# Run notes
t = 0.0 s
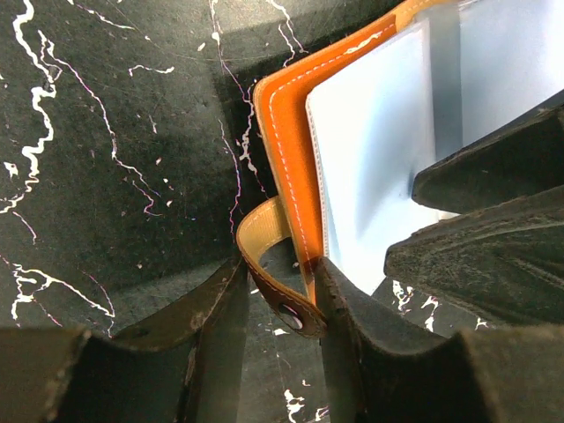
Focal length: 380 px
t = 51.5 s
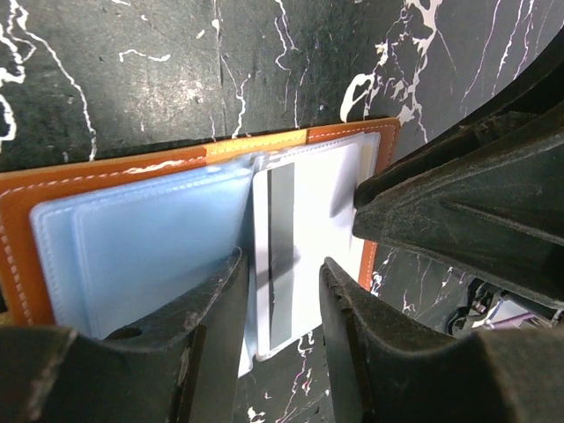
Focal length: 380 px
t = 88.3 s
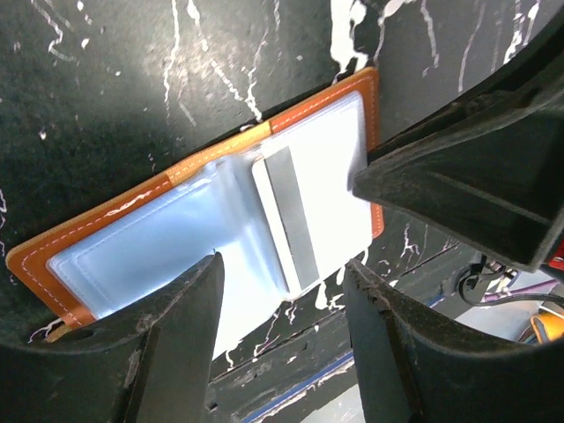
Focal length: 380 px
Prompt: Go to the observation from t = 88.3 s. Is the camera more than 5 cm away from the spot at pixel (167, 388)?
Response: yes

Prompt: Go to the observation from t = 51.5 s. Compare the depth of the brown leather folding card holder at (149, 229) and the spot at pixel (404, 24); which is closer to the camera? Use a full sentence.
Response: Of the brown leather folding card holder at (149, 229) and the spot at pixel (404, 24), the one in front from the camera's view is the brown leather folding card holder at (149, 229).

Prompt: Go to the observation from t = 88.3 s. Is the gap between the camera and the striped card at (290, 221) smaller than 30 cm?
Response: yes

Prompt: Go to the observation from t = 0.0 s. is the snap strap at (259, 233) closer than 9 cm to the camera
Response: no

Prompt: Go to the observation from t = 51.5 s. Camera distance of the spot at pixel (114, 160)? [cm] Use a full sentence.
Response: The spot at pixel (114, 160) appears at a camera distance of 10.4 cm.

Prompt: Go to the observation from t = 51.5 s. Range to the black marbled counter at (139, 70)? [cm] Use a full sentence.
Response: The camera sees the black marbled counter at (139, 70) at a depth of 9.9 cm.

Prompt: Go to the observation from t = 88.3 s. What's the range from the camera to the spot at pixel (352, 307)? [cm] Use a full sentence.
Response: The distance from the camera to the spot at pixel (352, 307) is 12.0 cm.

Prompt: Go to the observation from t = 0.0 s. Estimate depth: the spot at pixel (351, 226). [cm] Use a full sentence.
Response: The distance from the camera to the spot at pixel (351, 226) is 14.0 cm.

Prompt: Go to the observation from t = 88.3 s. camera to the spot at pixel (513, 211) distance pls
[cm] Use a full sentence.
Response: The spot at pixel (513, 211) is at a depth of 14.6 cm.

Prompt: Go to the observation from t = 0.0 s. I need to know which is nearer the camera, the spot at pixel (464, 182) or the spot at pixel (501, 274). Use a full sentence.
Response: When the spot at pixel (464, 182) and the spot at pixel (501, 274) are compared by distance to the camera, the closer is the spot at pixel (501, 274).

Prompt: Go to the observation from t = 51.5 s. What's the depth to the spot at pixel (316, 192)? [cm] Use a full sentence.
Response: From where the picture was taken, the spot at pixel (316, 192) is about 15.7 cm away.

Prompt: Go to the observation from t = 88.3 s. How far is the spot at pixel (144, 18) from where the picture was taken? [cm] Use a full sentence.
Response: The camera sees the spot at pixel (144, 18) at a depth of 11.1 cm.

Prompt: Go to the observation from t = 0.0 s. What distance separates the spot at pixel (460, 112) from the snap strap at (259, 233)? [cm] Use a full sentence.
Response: In the real scene, the spot at pixel (460, 112) and the snap strap at (259, 233) are separated by 9.3 cm, point to point.

